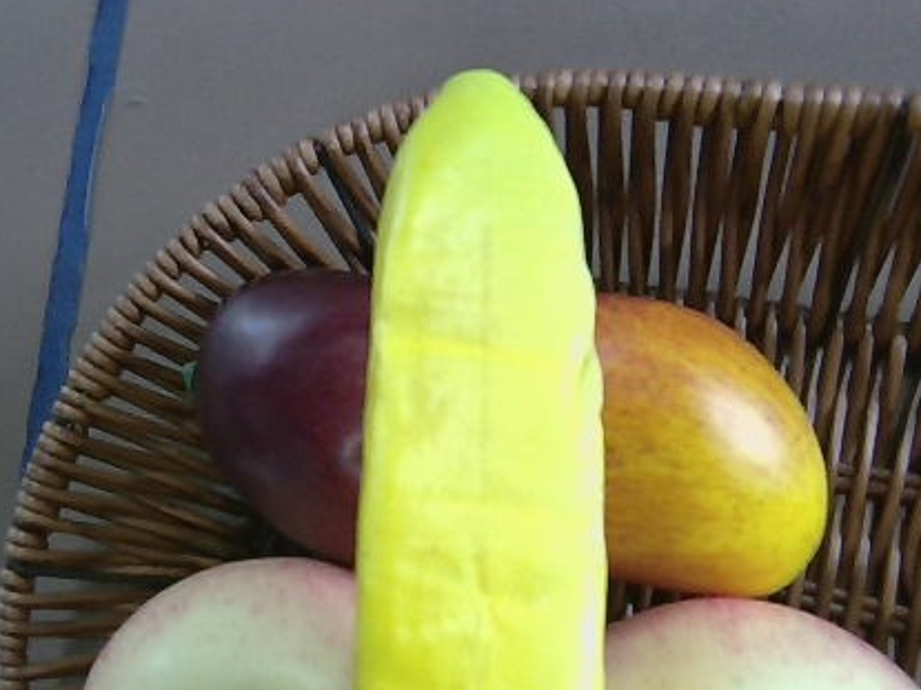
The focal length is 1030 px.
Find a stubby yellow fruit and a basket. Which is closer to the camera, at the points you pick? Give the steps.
Stubby yellow fruit: at (713, 462), depth ≈ 17.2 cm
Basket: at (862, 229), depth ≈ 19.9 cm
Comparison: 17.2 < 19.9
Closer to the camera: stubby yellow fruit
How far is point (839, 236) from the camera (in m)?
0.202
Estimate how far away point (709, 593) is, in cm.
18.5
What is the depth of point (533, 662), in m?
0.132
